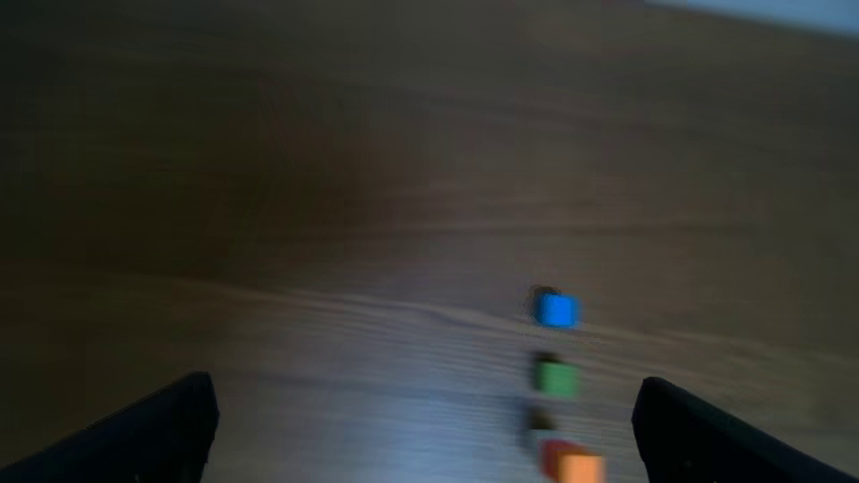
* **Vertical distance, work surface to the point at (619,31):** 0.000 m.
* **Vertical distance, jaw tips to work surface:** 0.306 m.
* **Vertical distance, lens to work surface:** 0.407 m.
